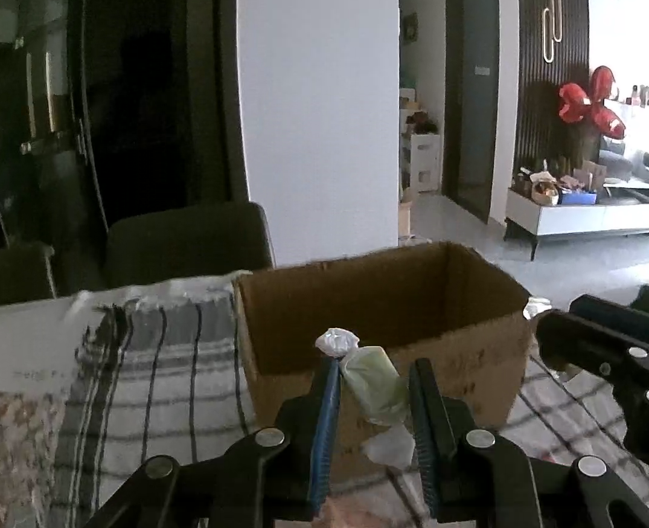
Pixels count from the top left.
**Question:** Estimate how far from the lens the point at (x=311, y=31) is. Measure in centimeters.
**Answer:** About 114.0 centimetres.

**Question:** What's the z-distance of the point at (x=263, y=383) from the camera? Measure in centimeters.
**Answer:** About 21.6 centimetres.

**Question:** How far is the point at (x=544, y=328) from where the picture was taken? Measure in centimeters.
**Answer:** About 12.5 centimetres.

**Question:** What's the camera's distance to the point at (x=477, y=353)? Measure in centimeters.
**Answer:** About 25.0 centimetres.

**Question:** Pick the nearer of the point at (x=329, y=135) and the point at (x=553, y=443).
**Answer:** The point at (x=553, y=443).

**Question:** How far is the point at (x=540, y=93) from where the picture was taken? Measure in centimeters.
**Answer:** About 201.3 centimetres.

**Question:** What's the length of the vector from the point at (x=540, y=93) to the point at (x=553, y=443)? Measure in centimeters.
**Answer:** About 249.9 centimetres.

